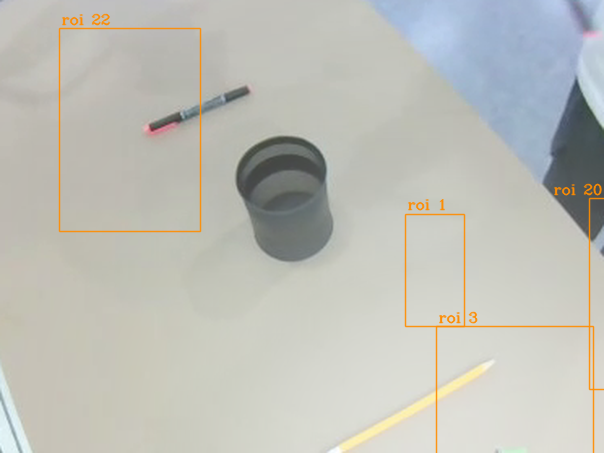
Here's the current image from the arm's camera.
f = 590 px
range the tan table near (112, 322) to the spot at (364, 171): 31 centimetres.
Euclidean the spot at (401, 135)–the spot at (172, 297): 30 centimetres.
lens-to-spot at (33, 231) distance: 65 centimetres.
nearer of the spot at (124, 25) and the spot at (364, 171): The spot at (364, 171).
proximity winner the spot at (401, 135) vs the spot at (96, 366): The spot at (96, 366).
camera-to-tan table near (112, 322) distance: 58 centimetres.
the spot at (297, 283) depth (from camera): 58 centimetres.
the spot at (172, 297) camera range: 59 centimetres.
